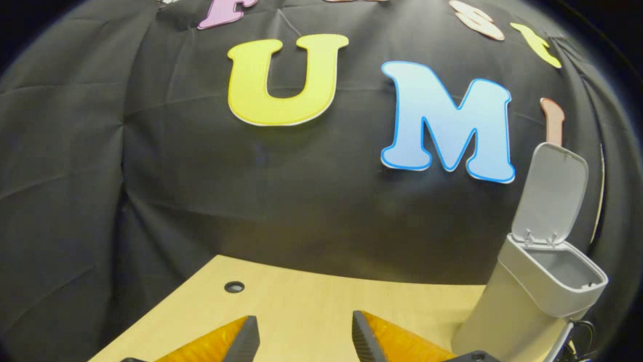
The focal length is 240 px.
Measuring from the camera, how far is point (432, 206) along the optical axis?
57.1 centimetres

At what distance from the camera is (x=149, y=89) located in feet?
1.984

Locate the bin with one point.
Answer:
[532,296]

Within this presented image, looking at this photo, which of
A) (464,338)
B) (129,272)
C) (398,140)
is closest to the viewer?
(464,338)

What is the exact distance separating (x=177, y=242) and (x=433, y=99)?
3.094 feet

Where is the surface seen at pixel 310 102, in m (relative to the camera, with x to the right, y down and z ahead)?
(-0.025, -0.230, 0.566)

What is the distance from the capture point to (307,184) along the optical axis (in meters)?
0.600

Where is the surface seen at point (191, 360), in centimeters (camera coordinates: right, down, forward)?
(-5.7, 8.8, 6.1)

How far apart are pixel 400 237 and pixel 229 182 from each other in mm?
505

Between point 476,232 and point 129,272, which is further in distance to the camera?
point 129,272

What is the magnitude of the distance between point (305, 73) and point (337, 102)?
0.128 metres

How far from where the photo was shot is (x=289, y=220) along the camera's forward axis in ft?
2.032

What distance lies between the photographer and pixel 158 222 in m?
0.673

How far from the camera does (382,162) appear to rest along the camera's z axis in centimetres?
57.2

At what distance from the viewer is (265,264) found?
66.3cm

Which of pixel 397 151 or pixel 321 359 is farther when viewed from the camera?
pixel 397 151

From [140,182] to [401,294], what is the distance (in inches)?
37.93

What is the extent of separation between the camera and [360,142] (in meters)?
0.572
